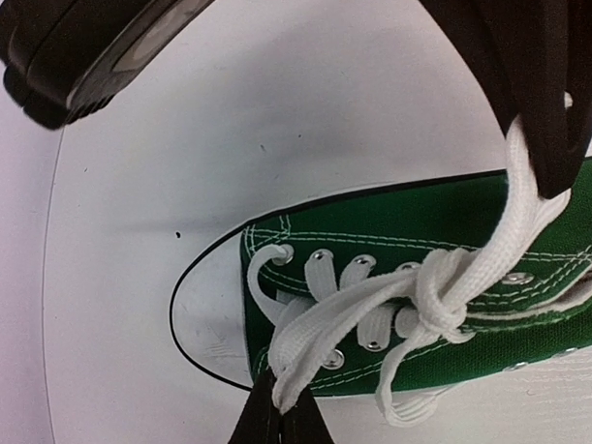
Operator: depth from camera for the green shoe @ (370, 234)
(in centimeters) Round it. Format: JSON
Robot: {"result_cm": 12}
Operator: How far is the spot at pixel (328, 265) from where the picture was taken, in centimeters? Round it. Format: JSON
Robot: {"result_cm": 11}
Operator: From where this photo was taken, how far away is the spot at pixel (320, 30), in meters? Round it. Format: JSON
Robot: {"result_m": 0.18}
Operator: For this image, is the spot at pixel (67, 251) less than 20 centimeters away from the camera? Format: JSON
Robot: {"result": false}
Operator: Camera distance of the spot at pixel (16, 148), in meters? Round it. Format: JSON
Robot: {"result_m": 0.33}
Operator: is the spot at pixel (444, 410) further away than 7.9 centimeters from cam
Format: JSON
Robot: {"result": true}
